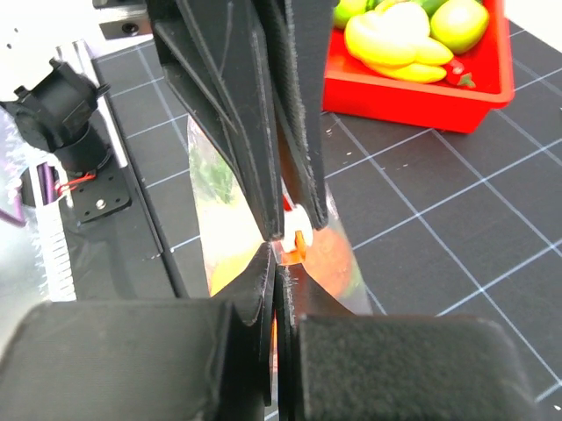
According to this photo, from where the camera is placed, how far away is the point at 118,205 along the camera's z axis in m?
0.44

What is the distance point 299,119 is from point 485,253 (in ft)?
1.26

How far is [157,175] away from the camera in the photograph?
47.2 centimetres

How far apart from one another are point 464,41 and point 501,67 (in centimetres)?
11.0

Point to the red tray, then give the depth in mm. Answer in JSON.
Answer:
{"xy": [399, 92], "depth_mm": 437}

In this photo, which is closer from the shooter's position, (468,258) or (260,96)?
(260,96)

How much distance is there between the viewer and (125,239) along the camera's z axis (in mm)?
421

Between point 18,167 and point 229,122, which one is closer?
point 229,122

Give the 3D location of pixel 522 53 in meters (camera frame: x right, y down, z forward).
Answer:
(0.400, -0.261, 0.568)

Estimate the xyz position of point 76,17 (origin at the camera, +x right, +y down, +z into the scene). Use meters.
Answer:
(-0.367, -0.345, 0.607)

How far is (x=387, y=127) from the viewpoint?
498 mm

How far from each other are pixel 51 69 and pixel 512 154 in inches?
22.39

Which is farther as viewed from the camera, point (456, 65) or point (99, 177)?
point (456, 65)

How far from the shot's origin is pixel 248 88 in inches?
3.51

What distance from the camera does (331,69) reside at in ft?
1.85

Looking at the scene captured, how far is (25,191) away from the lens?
1.533 feet

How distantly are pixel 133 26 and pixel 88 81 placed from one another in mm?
339

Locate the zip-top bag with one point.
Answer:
(215, 194)

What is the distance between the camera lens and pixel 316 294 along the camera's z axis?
3.52 inches

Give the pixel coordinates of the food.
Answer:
(334, 264)
